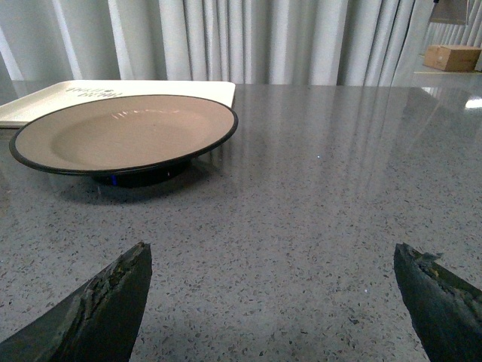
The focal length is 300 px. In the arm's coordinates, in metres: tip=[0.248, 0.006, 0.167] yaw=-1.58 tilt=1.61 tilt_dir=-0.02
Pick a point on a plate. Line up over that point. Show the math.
Plate: at (124, 132)
Going straight down, the gripper lands: below the image
Error right in the image ≈ -0.159 m
Error up in the image ≈ 0.294 m
Image right, in the arm's axes = (cos(yaw), sin(yaw)) = (cos(-1.58), sin(-1.58)) = (-0.009, -1.000)
Image up, in the arm's axes = (-sin(yaw), cos(yaw)) = (1.000, -0.009)
Move = error right × image right + error up × image up = -0.159 × (-0.009, -1.000) + 0.294 × (1.000, -0.009) = (0.295, 0.156) m
Goal = tip + move = (0.248, 0.006) + (0.295, 0.156) = (0.543, 0.162) m
Length of the move = √(0.295² + 0.156²) = 0.334 m
Already lined up (within 0.02 m)? 0.334 ≥ 0.02, so no
